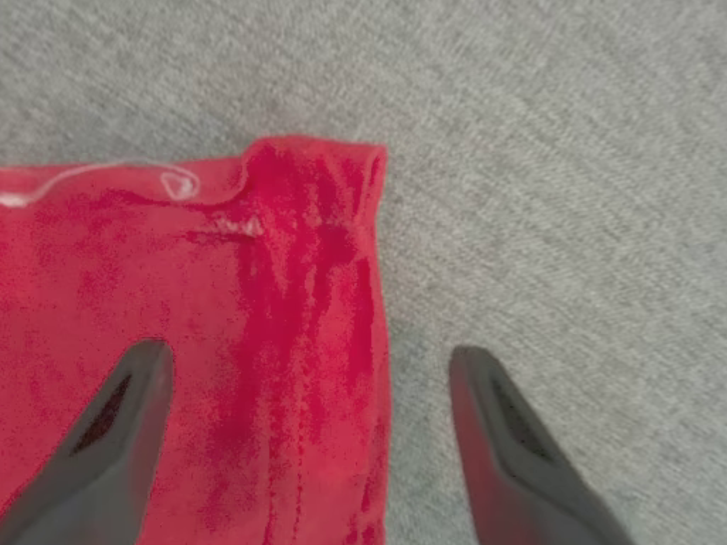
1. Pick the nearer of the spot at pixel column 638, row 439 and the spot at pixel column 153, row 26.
The spot at pixel column 153, row 26 is closer.
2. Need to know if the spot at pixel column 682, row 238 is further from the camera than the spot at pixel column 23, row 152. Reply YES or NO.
YES
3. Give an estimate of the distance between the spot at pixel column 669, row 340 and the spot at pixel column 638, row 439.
Around 2.1 cm, point to point.
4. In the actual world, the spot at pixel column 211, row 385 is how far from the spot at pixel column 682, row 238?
Close to 9.6 cm.
